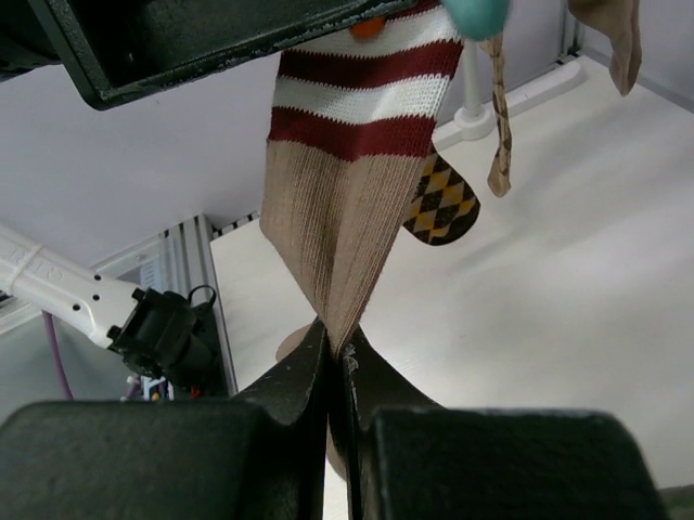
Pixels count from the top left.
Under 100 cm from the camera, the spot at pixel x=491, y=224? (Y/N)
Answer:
Y
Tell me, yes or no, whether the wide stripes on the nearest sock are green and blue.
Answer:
No, dark red and white.
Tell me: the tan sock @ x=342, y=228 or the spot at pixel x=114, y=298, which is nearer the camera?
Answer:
the tan sock @ x=342, y=228
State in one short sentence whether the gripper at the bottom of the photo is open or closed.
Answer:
The gripper is closed, pinching the end of a sock.
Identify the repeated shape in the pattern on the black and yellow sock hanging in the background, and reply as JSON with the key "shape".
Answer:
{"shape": "diamond"}
